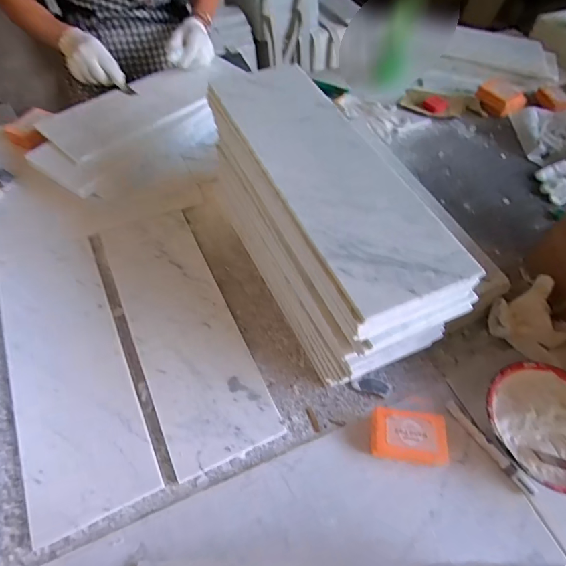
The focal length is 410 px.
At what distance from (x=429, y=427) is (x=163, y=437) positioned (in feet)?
1.154

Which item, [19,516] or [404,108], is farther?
[404,108]

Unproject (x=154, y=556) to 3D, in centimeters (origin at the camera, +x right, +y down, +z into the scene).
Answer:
(-14.4, 30.7, 45.6)

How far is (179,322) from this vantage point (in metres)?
0.637

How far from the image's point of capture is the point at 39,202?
763 mm

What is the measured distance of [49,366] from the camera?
584mm

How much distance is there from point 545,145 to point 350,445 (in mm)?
843

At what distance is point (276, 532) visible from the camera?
0.474 meters

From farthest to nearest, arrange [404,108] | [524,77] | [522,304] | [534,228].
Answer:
[524,77] → [404,108] → [534,228] → [522,304]

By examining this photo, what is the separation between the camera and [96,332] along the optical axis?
62.2 cm

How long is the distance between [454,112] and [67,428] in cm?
111.6

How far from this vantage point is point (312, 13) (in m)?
1.917

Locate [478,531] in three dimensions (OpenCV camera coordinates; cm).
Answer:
(23.5, 29.9, 48.9)

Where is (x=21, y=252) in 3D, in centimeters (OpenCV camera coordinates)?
(-45.6, -5.3, 71.0)

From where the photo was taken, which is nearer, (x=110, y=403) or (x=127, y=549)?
(x=127, y=549)

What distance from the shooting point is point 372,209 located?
47.5cm

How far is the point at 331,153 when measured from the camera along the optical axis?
1.732 feet

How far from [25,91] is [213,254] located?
145.5 cm

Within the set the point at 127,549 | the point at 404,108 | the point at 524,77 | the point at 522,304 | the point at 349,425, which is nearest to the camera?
the point at 127,549

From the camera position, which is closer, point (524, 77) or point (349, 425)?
point (349, 425)

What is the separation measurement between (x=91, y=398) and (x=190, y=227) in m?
0.350

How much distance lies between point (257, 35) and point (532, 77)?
126.0cm

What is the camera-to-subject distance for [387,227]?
463 mm
